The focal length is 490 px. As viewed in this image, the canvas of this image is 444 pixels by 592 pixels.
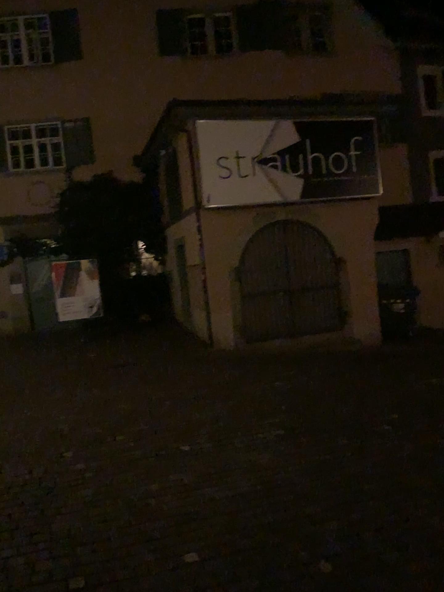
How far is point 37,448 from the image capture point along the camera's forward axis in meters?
4.42

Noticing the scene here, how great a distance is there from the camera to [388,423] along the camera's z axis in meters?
4.90

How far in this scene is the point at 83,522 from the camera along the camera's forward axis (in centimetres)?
311

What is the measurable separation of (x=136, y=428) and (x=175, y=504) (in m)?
1.70

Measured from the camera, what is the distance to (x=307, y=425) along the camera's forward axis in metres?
4.89

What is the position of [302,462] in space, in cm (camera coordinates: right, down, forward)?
(66, 140, 398)

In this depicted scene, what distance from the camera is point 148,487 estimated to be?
3.59 m

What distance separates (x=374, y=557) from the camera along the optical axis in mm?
2646

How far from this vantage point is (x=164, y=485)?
11.9ft

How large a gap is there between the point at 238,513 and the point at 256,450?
1.10 meters

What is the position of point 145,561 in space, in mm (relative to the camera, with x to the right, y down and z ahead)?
(-410, 1484, 2674)

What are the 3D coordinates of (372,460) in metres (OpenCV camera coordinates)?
(1.23, 1.39, 4.00)

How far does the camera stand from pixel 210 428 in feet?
16.1

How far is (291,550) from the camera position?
2736 millimetres
